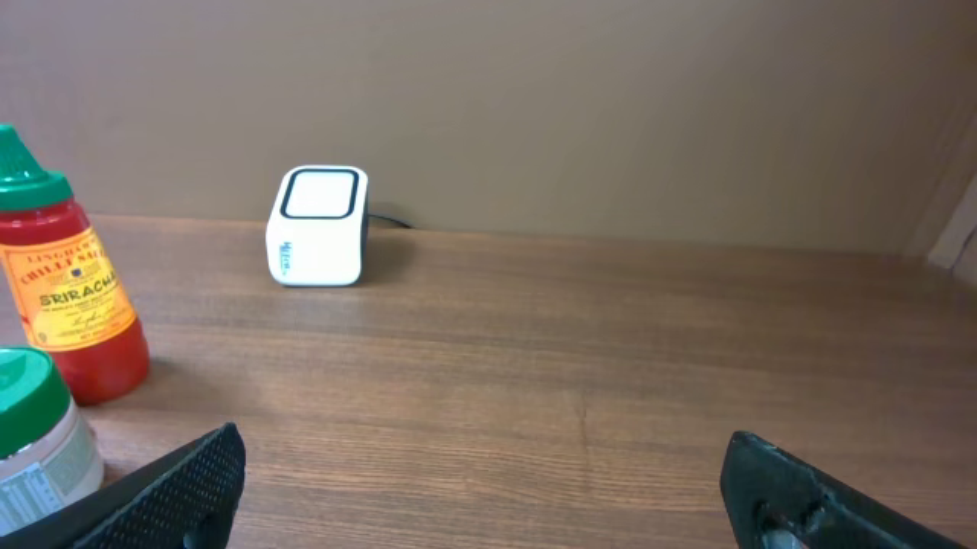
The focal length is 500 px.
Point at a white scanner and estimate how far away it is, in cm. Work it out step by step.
Pixel: (316, 221)
Edges: (267, 225), (367, 225)
Size in the image = 367 - 267 = 100 px
Actual size ≈ 9.4 cm
Depth = focal length × actual size / size in the image = 500 × 9.4 / 100 = 47.0 cm
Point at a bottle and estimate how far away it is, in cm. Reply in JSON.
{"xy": [80, 319], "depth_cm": 31.0}
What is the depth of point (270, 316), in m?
0.45
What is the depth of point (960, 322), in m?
0.49
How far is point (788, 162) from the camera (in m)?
0.58
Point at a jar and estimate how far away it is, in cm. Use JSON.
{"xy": [52, 467], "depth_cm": 24.5}
